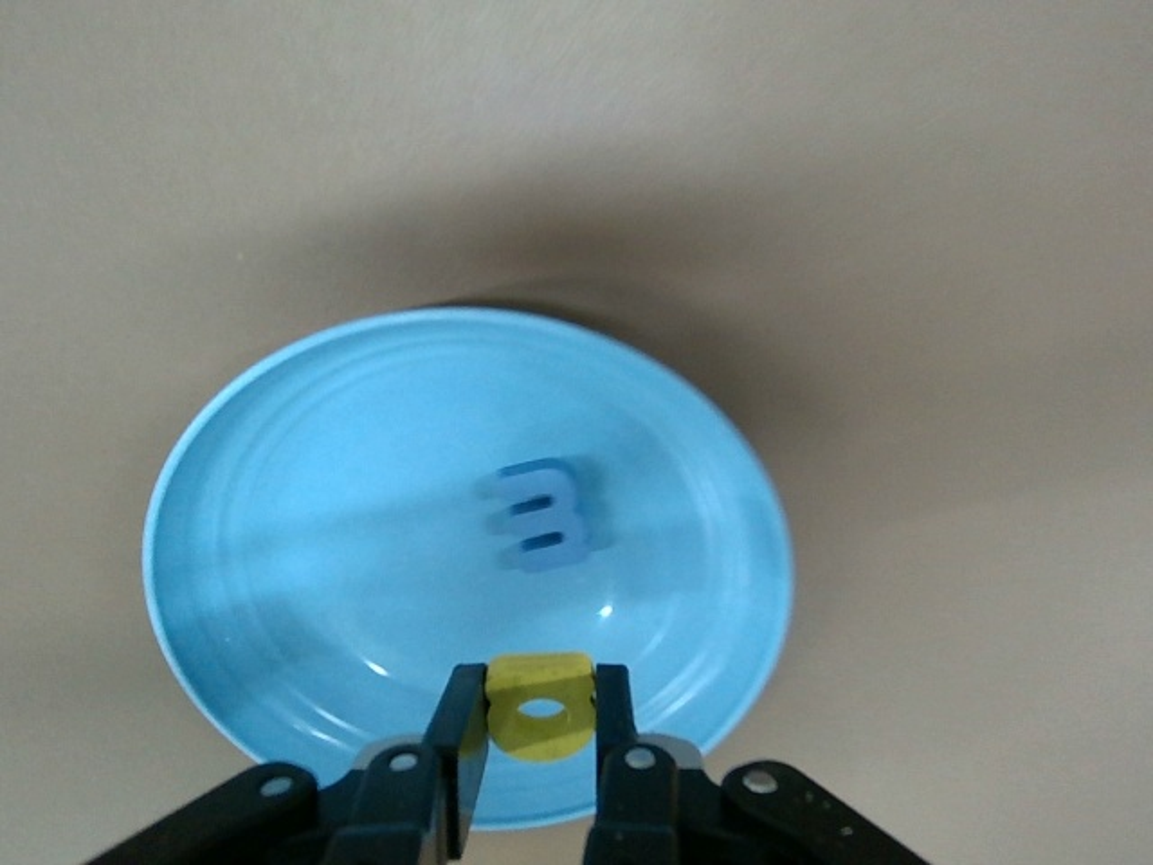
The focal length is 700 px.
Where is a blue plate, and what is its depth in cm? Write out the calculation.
Location: (426, 491)
Opposite edges: (145, 567), (780, 510)
Apparent span = √((780 - 145)² + (567 - 510)²) = 638 px
Physical span ≈ 18.9 cm
Distance = focal length × physical span / apparent span = 700 × 18.9 / 638 = 20.7 cm
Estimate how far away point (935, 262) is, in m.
0.203
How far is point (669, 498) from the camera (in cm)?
22.3
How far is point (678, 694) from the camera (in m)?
0.250
